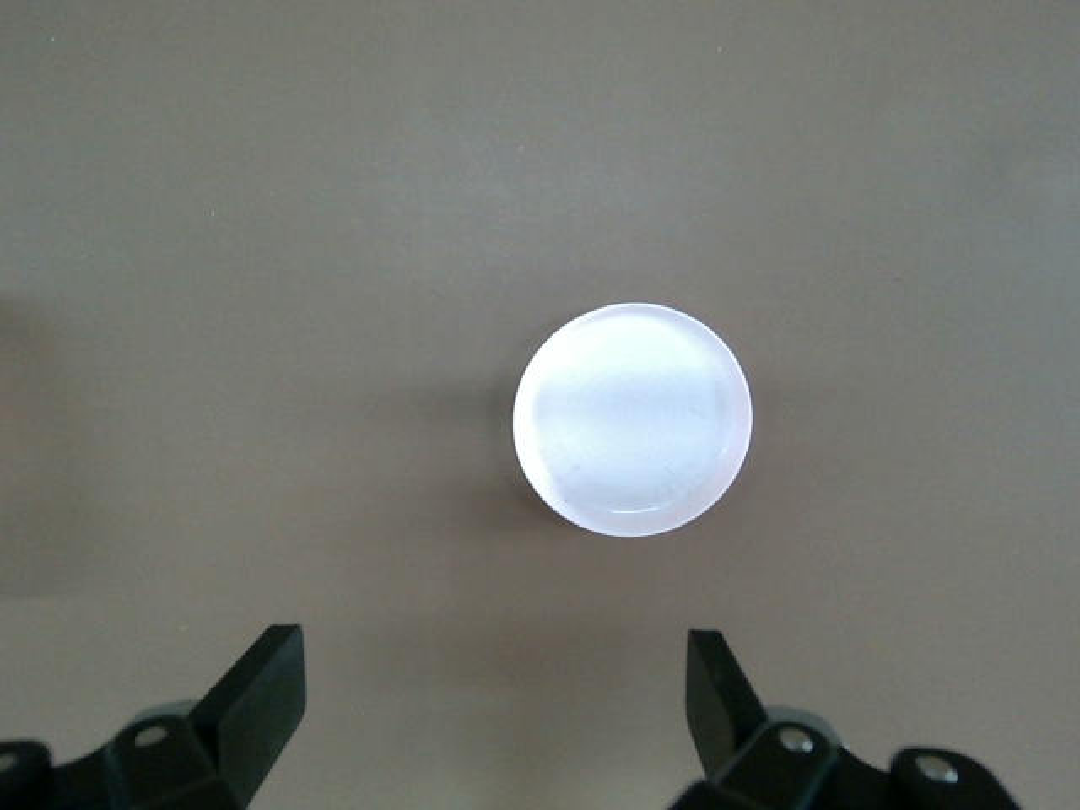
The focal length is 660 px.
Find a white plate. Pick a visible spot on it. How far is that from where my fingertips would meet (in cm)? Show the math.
Where the fingertips would meet: at (501, 645), depth ≈ 16.4 cm
White plate: at (631, 405), depth ≈ 52.2 cm
Ahead = object depth - fingertip depth = 52.2 - 16.4 = 35.8 cm
Right of the fingertips ≈ 8.1 cm
Down from the fingertips ≈ -6.1 cm
Straight-line distance = sqrt(ahead^2 + right^2 + down^2) = sqrt(35.8^2 + 8.1^2 + (-6.1)^2) = 37.2 cm
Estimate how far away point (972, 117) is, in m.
0.483
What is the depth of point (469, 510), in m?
0.541
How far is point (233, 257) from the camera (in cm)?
50.5
